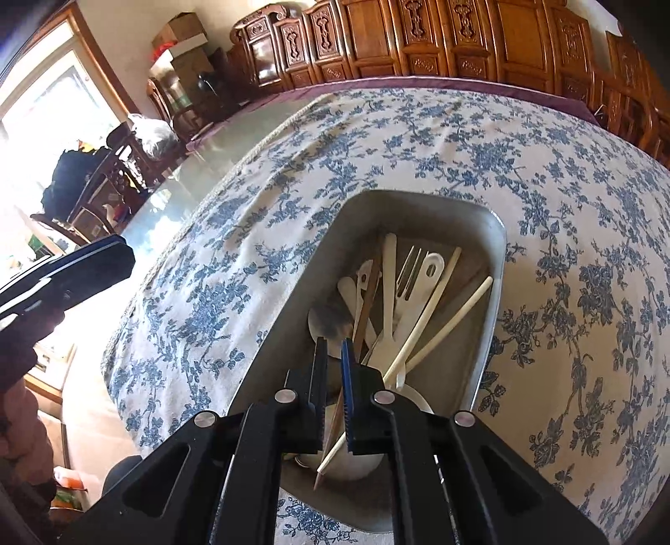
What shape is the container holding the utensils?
Rectangular with rounded corners
What's the distance from my viewpoint to the brown wooden chopstick @ column 369, row 302? Use meters.
0.191m.
Which would the camera see as farther away: the point at column 344, row 309 or the point at column 227, row 308?
The point at column 227, row 308.
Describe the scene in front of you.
A gray metal pan holding assorted utensils sits on a table covered with a blue and white cloth. My black gripper reaches in from the bottom, and a hand is visible at the left edge. Carved wooden furniture stands behind the table, and bright light comes through a window or door at the upper left.
Can you tell how far the point at column 331, row 151 is from the camera? Use meters.
0.361m.
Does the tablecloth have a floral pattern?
Yes, the tablecloth has a floral pattern.
